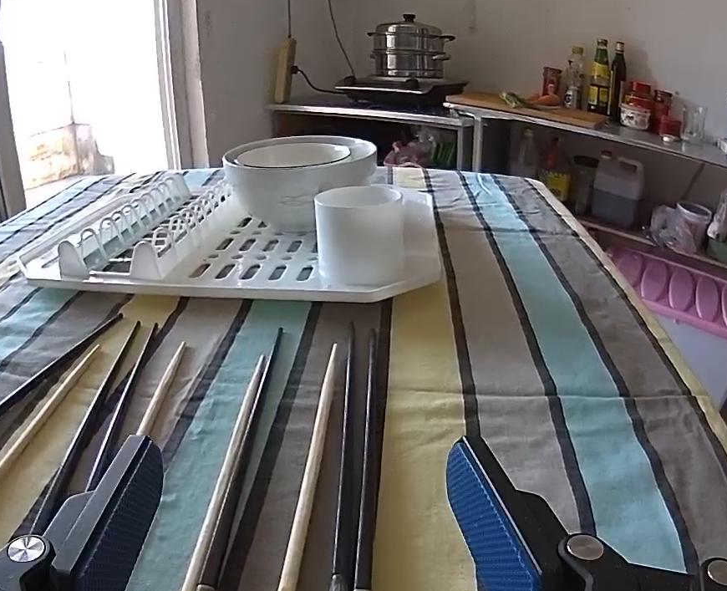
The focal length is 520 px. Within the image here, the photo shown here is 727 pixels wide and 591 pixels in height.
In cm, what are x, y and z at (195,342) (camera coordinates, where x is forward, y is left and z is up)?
(33.5, 11.3, -3.1)

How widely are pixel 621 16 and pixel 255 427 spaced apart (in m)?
1.755

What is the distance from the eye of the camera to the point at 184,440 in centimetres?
25.0

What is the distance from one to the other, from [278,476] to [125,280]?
0.833ft

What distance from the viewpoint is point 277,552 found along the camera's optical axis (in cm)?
19.4

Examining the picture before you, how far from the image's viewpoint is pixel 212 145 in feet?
5.159

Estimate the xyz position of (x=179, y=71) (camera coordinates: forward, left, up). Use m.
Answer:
(1.461, 0.568, 0.724)

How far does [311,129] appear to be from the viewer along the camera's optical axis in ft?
6.099

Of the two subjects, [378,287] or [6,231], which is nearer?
[378,287]

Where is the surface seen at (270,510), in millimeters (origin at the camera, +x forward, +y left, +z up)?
(215, 40, -96)

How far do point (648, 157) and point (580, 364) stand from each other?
4.865 feet

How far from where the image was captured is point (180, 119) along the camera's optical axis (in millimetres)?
1531

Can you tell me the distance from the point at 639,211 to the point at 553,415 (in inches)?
58.91

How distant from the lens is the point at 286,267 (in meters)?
0.430

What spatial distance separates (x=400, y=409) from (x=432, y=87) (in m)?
1.388

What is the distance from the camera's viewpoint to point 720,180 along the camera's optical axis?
53.46 inches

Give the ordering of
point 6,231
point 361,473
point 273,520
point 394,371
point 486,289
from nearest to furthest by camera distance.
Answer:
point 273,520
point 361,473
point 394,371
point 486,289
point 6,231

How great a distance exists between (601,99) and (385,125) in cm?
74.3

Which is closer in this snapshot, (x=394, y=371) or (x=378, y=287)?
(x=394, y=371)

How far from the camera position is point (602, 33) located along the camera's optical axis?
142.9cm

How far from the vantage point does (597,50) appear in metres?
1.426

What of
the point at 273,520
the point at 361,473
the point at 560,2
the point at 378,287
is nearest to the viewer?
the point at 273,520

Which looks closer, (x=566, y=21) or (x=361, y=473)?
(x=361, y=473)
